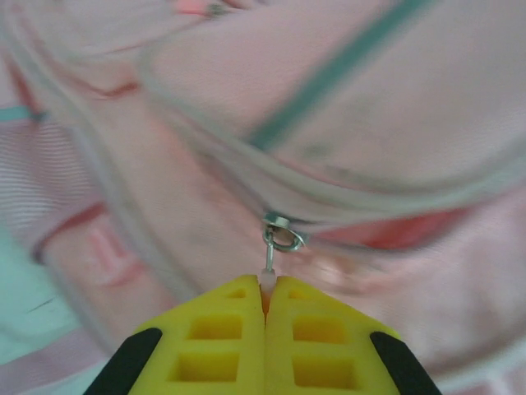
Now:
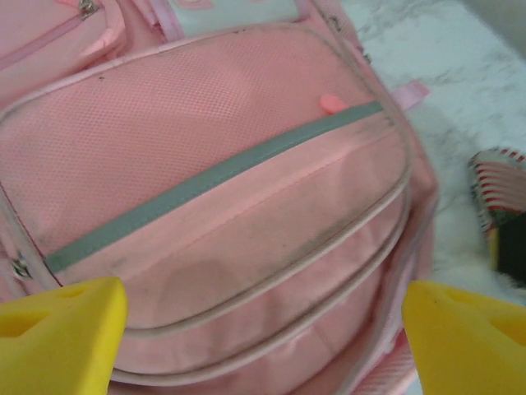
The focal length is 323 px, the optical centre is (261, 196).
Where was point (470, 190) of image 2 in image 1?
out of view
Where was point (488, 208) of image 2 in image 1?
out of view
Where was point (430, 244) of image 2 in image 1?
out of view
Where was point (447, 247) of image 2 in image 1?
out of view
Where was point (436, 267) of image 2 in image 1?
out of view
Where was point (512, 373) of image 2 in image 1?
on the gripper
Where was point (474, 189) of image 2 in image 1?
out of view
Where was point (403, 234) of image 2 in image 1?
out of view
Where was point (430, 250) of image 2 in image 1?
out of view
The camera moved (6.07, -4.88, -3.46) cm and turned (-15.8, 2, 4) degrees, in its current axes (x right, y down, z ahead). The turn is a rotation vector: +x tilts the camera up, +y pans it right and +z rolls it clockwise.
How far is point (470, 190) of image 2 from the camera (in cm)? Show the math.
Match in image 1: out of view, so can't triangulate
Depth ≈ 33.4 cm
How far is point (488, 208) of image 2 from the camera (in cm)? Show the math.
Match in image 1: out of view, so can't triangulate
Depth ≈ 30.8 cm
